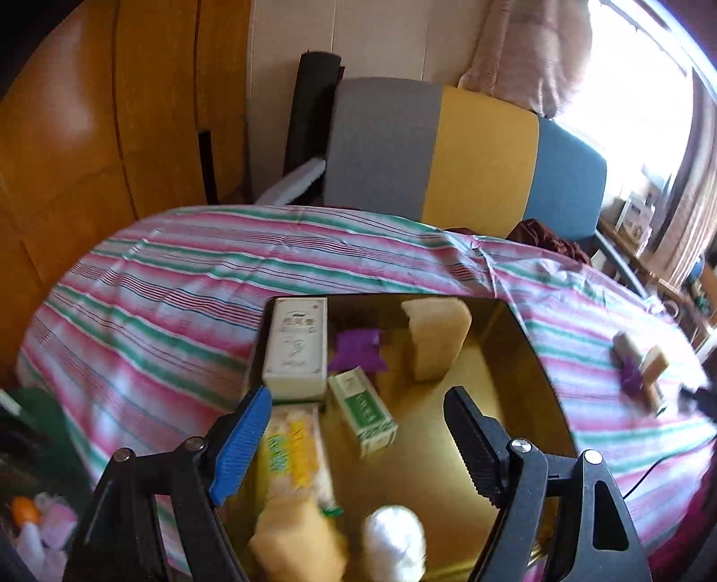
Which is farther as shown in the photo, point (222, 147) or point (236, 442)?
point (222, 147)

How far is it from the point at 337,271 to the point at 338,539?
335 mm

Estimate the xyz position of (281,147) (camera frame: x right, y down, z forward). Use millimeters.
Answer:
(-370, -816, 1139)

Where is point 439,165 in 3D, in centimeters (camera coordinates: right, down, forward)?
(28.9, -51.2, 82.8)

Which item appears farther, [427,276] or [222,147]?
[222,147]

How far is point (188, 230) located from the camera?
0.47 meters

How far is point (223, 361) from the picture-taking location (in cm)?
27.6

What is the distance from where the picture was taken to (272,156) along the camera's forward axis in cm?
117.5

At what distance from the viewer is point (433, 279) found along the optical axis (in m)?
0.40

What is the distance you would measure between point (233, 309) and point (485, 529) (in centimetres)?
37.3

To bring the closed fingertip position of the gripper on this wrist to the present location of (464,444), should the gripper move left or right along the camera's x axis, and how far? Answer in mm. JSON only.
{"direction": "right", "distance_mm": 39}

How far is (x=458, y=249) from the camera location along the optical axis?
0.44 m

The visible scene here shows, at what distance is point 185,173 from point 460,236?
3.159 feet

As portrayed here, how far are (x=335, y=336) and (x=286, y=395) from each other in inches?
3.17

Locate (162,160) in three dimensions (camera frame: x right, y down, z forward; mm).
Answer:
(-654, -516, 649)

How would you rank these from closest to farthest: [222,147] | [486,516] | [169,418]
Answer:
[486,516] < [169,418] < [222,147]

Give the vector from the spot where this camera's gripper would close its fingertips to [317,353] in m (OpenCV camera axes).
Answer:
(-0.033, 0.000, 0.101)

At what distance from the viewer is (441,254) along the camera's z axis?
17.47 inches

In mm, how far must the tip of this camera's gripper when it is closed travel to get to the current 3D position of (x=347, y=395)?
102

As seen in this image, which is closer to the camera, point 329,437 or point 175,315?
point 329,437

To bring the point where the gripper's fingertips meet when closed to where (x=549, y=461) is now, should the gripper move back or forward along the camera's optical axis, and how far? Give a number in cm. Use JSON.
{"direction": "back", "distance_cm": 6.9}

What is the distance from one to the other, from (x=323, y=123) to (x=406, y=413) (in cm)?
106.2

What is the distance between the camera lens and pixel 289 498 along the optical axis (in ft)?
0.53

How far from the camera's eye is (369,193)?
93.7 centimetres

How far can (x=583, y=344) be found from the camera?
33.0 cm

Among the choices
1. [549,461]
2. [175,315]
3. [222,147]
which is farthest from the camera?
[222,147]

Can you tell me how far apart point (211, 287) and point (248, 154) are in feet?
3.80
